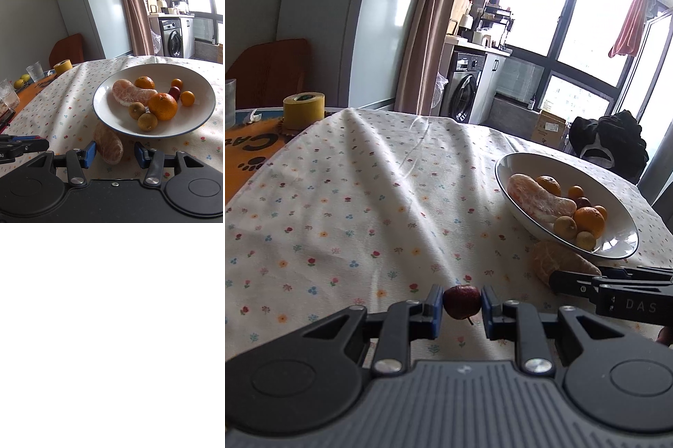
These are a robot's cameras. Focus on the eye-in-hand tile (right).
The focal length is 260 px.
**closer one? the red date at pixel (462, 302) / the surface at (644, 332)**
red date at pixel (462, 302)

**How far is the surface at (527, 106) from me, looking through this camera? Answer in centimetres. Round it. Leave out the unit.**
256

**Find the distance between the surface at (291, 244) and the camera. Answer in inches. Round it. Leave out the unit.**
8

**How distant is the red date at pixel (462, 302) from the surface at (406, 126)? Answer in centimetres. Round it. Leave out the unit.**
40

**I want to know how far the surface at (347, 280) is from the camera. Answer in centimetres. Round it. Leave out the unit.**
19

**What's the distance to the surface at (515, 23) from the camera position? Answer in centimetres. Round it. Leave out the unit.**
212

